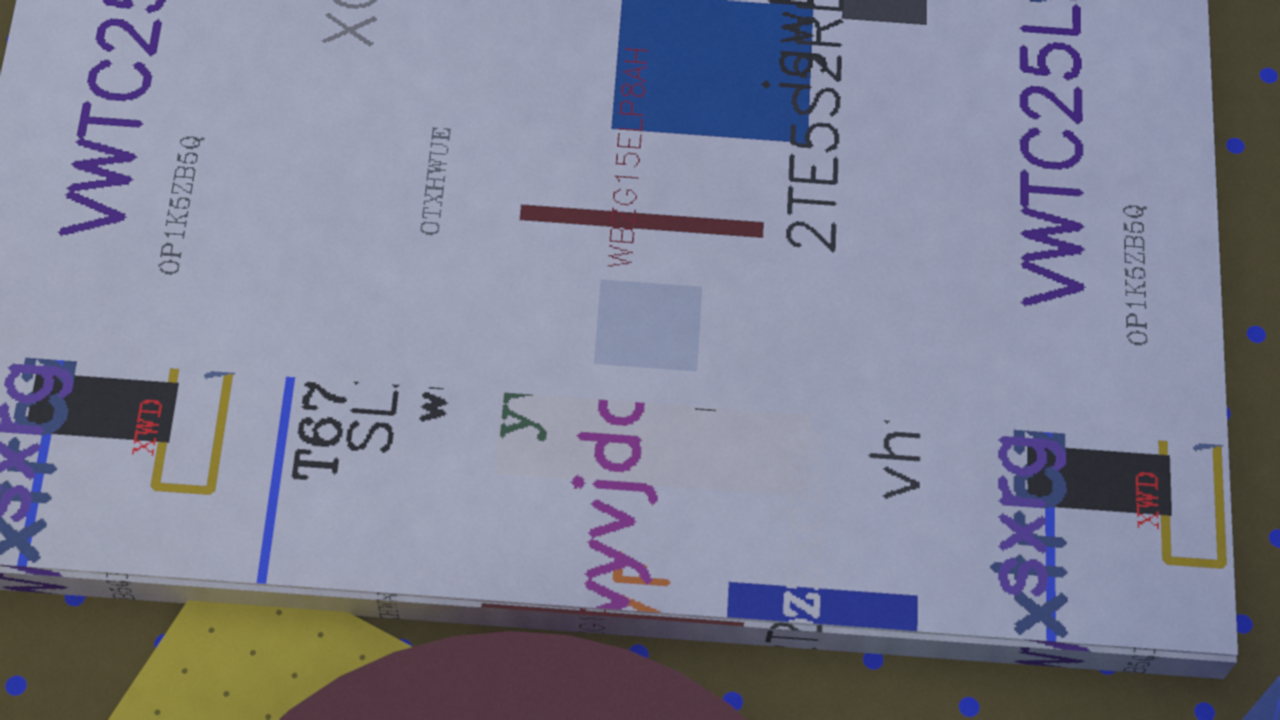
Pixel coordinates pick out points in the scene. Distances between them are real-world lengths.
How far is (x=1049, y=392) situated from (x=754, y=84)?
0.262 ft

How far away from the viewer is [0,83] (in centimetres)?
44.2

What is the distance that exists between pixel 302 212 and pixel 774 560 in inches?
4.16

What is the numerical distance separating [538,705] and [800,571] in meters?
0.054

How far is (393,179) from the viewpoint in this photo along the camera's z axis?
17.16 inches

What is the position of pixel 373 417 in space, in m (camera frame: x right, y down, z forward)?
(-0.046, 0.010, 0.415)

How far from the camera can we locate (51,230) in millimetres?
429

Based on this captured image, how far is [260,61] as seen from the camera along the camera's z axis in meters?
0.446

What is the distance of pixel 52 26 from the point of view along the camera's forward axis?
44.8 centimetres

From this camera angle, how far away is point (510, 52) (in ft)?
1.472

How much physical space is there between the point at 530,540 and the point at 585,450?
1.9 centimetres

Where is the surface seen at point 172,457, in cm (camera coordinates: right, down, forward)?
(-7.9, 1.7, 41.1)

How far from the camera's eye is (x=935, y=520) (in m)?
0.410

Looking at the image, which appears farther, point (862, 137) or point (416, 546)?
point (862, 137)

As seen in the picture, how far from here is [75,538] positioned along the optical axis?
404 millimetres

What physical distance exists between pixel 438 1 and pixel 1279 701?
0.212m

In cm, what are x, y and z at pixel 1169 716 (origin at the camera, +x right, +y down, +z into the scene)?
(8.9, 6.0, 40.7)

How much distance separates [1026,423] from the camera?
16.49 inches

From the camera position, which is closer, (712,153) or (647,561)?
(647,561)

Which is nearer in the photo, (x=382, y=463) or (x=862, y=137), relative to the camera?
(x=382, y=463)
